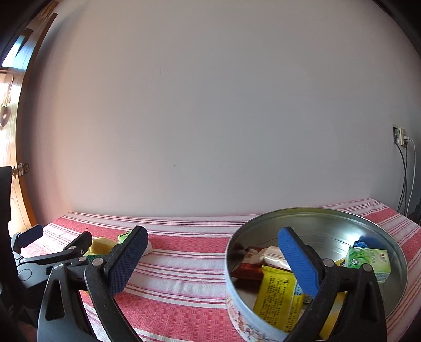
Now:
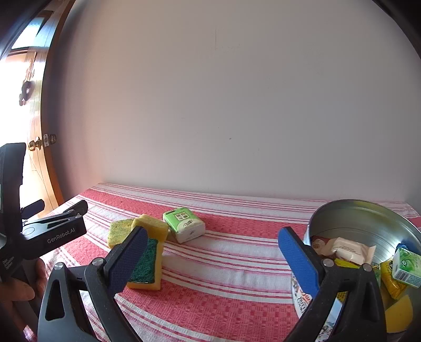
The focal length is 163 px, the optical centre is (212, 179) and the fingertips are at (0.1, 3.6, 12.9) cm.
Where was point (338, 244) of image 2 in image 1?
[266, 252]
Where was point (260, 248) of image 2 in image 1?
[200, 261]
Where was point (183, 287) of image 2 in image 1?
[131, 294]
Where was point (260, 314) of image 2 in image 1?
[193, 317]
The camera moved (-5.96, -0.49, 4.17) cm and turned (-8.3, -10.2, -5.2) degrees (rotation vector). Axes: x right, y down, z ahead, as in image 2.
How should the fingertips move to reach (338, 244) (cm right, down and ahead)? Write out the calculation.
Same point in image 1: (266, 252)
Lens distortion: too large to triangulate
Depth ≈ 14.4 cm
Right of the camera ≈ 15.6 cm
Down from the camera ≈ 8.0 cm
Offset = (right, down, depth) - fingertips = (15.6, 8.0, 14.4) - (0.1, 3.6, 12.9) = (15.5, 4.4, 1.5) cm
Between the fingers? no
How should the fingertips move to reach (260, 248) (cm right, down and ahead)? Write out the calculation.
Same point in image 1: (200, 261)
Lens distortion: too large to triangulate
Depth ≈ 22.4 cm
Right of the camera ≈ 7.4 cm
Down from the camera ≈ 10.6 cm
Offset = (right, down, depth) - fingertips = (7.4, 10.6, 22.4) - (0.1, 3.6, 12.9) = (7.3, 7.0, 9.5) cm
Between the fingers? no
